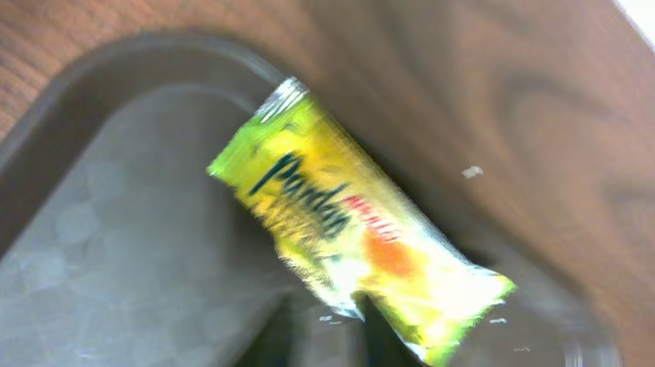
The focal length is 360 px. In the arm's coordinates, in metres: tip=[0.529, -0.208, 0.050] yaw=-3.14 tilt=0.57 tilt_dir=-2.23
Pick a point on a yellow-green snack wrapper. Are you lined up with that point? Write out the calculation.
Yellow-green snack wrapper: pixel (360, 244)
Spot straight below the gripper: (274, 265)
Gap right in the image ≈ 0.035 m
Gap up in the image ≈ 0.007 m
Image right, in the arm's axes = (cos(yaw), sin(yaw)) = (cos(-3.14), sin(-3.14)) = (-1.000, -0.002)
Image up, in the arm's axes = (-sin(yaw), cos(yaw)) = (0.002, -1.000)
Move = gap right · image right + gap up · image up = 0.035 · (-1.000, -0.002) + 0.007 · (0.002, -1.000) = (-0.035, -0.007) m
Target = tip + move = (0.529, -0.208) + (-0.035, -0.007) = (0.494, -0.215) m
Length of the move = √((-0.035)² + (-0.007)²) = 0.036 m
Lined up (within 0.02 m)? 0.036 ≥ 0.02, so no
